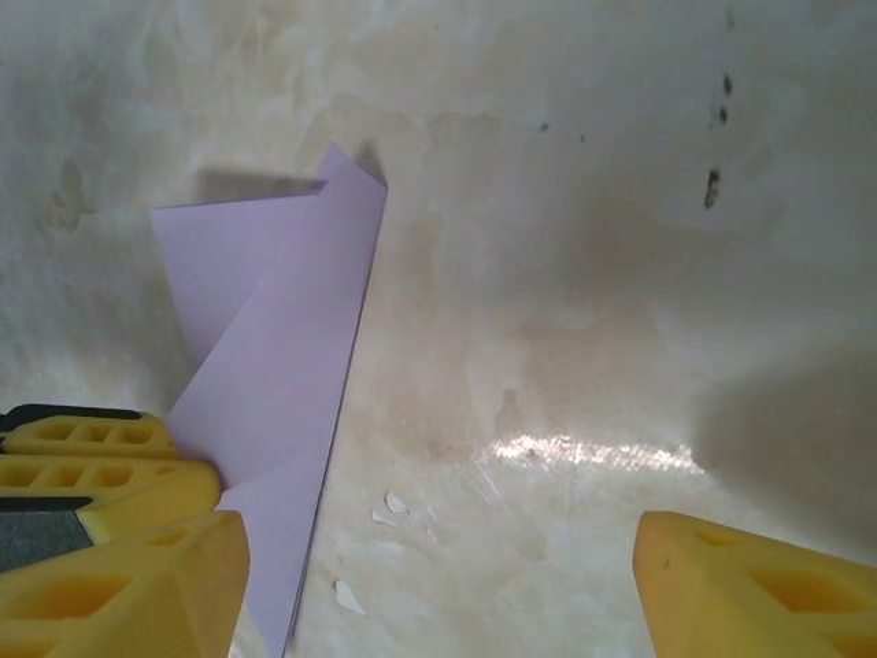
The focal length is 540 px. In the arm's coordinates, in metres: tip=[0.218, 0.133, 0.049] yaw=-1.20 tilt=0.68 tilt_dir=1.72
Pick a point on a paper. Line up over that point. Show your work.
Paper: pixel (266, 274)
Spot straight below the gripper: (550, 444)
Gap right in the picture: about -0.083 m
Gap up in the picture: about 0.032 m
Picture right, in the arm's axes = (cos(yaw), sin(yaw)) = (cos(-1.20), sin(-1.20)) = (0.362, -0.932)
Picture up, in the arm's axes = (-sin(yaw), cos(yaw)) = (0.932, 0.362)
Move = gap right * picture right + gap up * picture up = -0.083 * (0.362, -0.932) + 0.032 * (0.932, 0.362) = (0.000, 0.089) m
Goal = tip + move = (0.218, 0.133) + (0.000, 0.089) = (0.218, 0.222) m
Length of the move = sqrt(0.000^2 + 0.089^2) = 0.089 m
Lined up before moving (within 0.02 m)? 0.089 >= 0.02, so no
